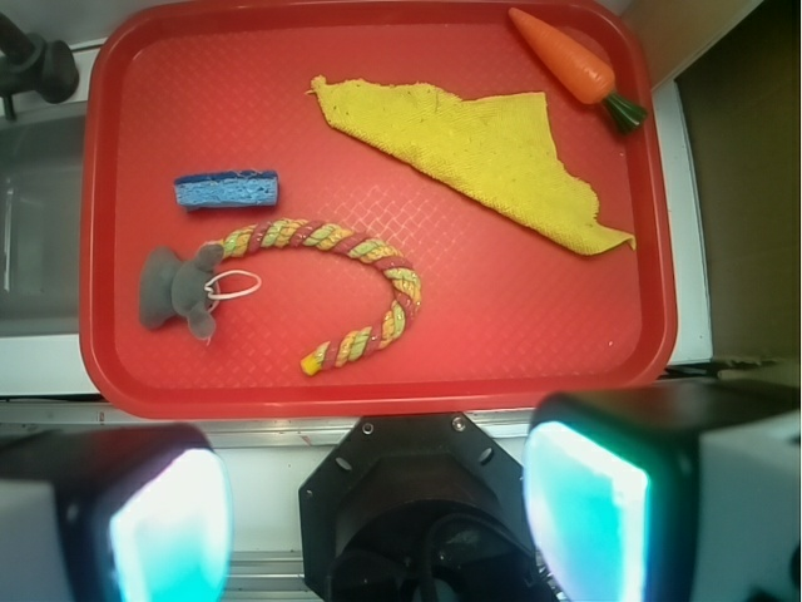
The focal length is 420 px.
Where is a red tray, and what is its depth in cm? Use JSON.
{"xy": [202, 82], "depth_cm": 28.7}
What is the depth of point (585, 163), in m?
0.292
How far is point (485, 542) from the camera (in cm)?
20.2
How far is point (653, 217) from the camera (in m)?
0.281
